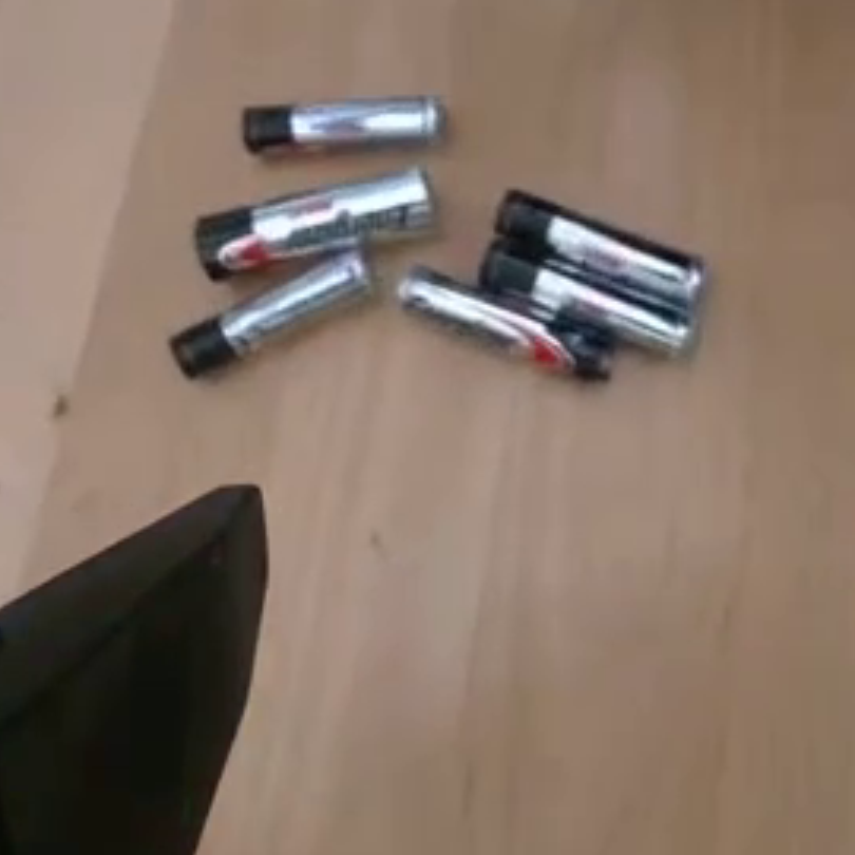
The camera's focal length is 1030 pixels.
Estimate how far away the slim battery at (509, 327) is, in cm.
20.5
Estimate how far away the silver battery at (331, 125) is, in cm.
22.3
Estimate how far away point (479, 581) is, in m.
0.193
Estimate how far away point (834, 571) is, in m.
0.185
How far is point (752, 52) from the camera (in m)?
0.215
